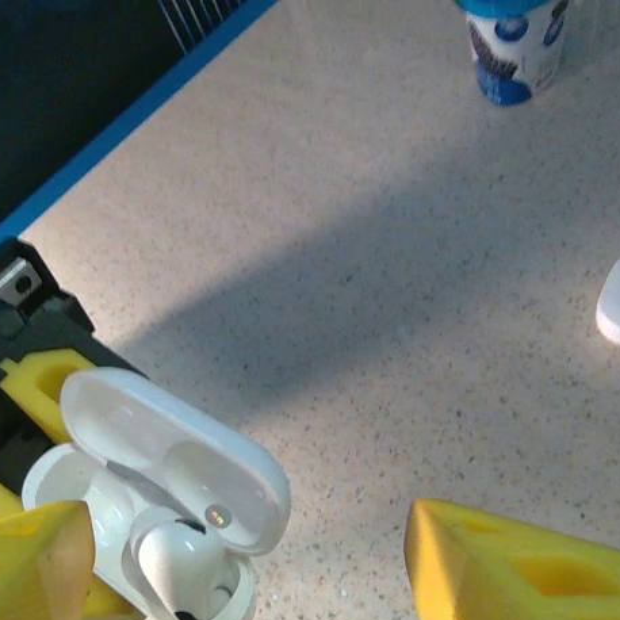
Input: In a left-to-right mirrored copy of this picture, which half holds the earbud at x=188, y=567: right or left?
Output: right
Input: Which way should a virtual pan shift the view, right or left, so that the charging case at x=144, y=452 drifts toward the edge?
Output: right
